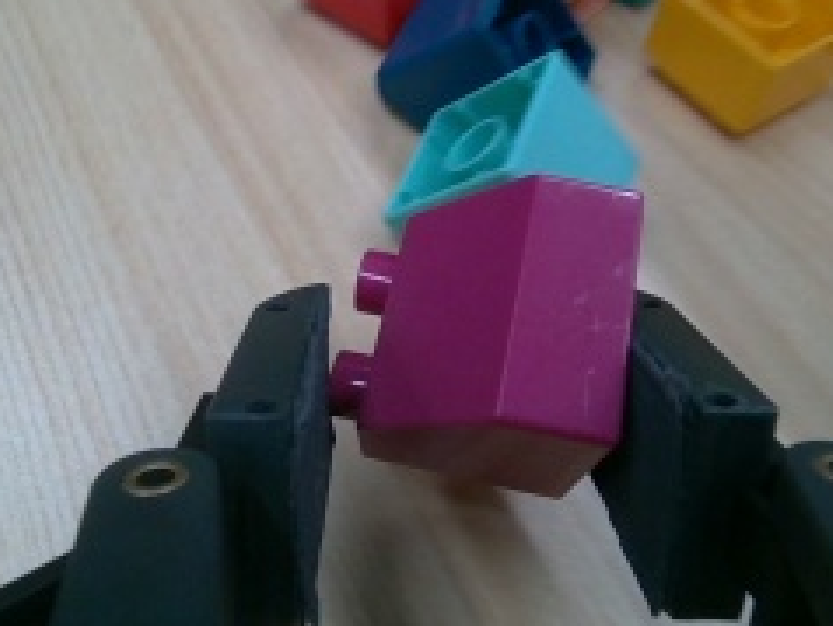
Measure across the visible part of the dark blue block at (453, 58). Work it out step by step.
Physical span ≈ 4.2 cm
Edge pixels: (383, 93), (562, 4)
Apparent span = √((562 - 383)² + (93 - 4)²) = 200 px
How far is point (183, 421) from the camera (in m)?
0.13
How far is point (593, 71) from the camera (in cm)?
18.0
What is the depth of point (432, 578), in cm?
11.6
